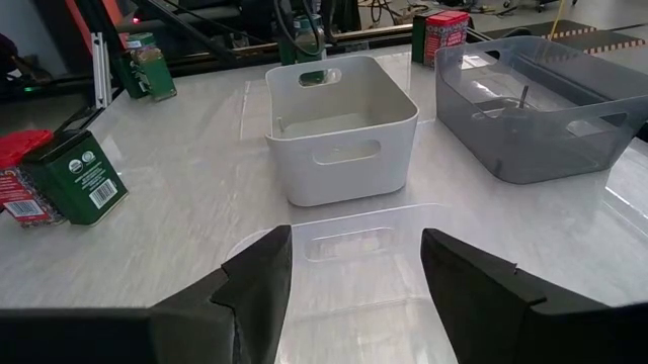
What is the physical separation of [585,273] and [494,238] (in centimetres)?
6.5

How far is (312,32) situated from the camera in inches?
20.70

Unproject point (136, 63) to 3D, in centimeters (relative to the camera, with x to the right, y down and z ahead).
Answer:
(-33.6, -21.4, 57.4)

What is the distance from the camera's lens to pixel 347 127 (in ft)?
1.47

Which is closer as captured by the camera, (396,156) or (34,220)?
(396,156)

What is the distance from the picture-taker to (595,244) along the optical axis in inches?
10.32

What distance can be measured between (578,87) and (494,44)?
116 mm

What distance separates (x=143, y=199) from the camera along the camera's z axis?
0.37 meters

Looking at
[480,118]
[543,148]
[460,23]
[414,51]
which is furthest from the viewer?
[414,51]

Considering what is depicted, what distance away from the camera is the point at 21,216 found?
0.34 m

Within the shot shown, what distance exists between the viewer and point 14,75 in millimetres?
728

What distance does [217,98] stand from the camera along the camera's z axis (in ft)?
1.94

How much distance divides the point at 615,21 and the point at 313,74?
4.99m

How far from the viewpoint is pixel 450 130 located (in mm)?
422

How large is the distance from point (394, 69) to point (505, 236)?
431mm

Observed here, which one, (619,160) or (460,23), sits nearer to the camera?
(619,160)

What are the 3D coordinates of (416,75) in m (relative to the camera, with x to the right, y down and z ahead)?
(0.165, -0.195, 0.586)

